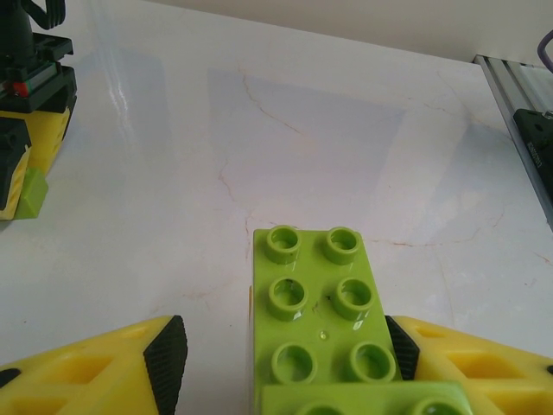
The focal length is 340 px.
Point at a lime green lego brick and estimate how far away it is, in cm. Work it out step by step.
Position in the image: (35, 186)
Edges: (27, 218), (39, 169)
Size in pixels = √((39 - 27)² + (218 - 169)²) = 50 px
Actual size ≈ 3.4 cm
Distance from the camera = focal length × actual size / size in pixels = 340 × 3.4 / 50 = 23.1 cm
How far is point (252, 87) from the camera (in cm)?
39.4
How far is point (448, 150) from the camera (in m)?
0.337
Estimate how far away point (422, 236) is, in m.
0.248
